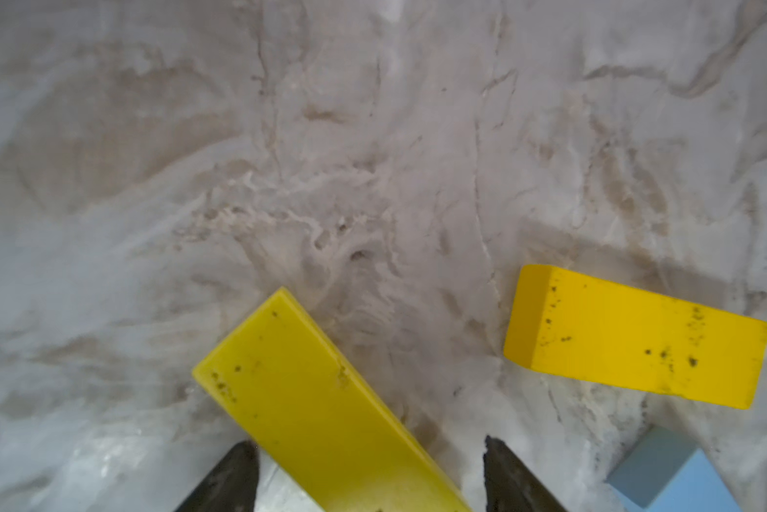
| remaining fingertip advance to the blue block located at (x=678, y=489) | 0.8 centimeters |
| the blue block located at (x=678, y=489) side relative to gripper (left/right) | Right |
| the yellow block located at (x=333, y=423) L-R distance from jaws | 1.0 centimeters left |
| wrist cam up-down from the tool axis to the blue block located at (x=678, y=489) | 2.7 centimeters down |
| Aim at the yellow block located at (x=333, y=423) image vertical direction | Up |
